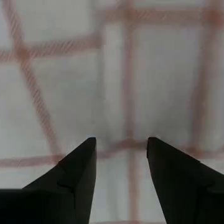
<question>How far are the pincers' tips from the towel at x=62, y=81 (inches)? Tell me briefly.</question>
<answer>The gap between the jaw tips and the towel at x=62, y=81 is about 1.9 inches.</answer>
